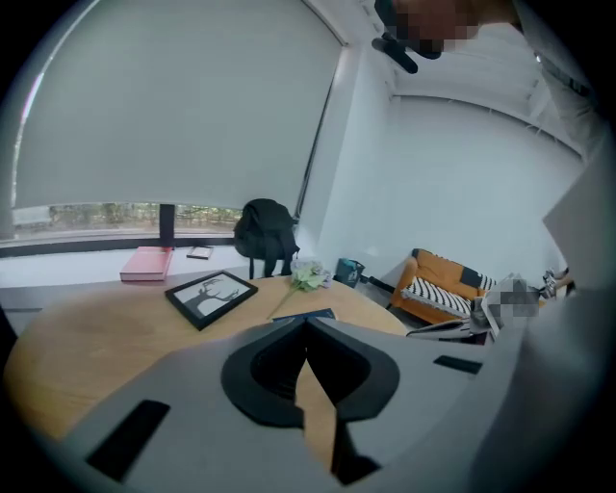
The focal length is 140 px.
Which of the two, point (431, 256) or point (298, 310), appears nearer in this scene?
point (298, 310)

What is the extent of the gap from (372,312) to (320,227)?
0.75 meters

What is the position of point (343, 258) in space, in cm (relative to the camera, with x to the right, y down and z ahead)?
(42.0, 10.2, 153.4)

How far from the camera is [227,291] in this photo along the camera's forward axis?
0.36 metres

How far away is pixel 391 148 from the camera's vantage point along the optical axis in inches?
58.83

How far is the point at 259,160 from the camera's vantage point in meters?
0.76

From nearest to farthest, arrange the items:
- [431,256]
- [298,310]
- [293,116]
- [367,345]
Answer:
[367,345]
[298,310]
[293,116]
[431,256]

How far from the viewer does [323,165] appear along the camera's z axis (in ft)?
3.36

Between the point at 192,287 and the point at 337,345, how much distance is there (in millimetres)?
403

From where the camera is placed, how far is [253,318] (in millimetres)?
308

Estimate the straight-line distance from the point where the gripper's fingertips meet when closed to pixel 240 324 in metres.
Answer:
0.25

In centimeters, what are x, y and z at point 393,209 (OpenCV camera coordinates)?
(108.4, -48.4, 157.9)

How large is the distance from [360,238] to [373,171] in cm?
82.4

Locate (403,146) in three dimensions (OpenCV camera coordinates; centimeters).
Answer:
(125.6, -129.2, 139.9)

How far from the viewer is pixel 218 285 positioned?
36.7 cm

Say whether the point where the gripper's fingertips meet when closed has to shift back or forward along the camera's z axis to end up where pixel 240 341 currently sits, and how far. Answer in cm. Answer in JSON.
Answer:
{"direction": "back", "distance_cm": 4.2}

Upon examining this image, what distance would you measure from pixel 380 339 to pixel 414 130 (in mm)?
2399

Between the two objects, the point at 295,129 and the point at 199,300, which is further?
the point at 295,129

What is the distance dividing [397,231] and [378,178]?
0.72m

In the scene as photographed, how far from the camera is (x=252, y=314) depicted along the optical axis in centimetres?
31.8

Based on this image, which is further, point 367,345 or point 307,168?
point 307,168

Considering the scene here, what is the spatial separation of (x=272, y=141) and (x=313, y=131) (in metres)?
0.41

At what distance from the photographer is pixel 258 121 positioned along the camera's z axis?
0.65 meters

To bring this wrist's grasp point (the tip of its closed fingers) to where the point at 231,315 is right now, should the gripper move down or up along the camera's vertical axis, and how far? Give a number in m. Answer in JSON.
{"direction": "down", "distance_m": 0.097}

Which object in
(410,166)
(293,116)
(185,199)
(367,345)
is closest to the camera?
(367,345)

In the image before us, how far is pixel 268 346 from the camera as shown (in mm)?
66

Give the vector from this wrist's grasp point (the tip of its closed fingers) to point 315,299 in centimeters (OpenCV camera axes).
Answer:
(2.7, 10.6, 33.0)
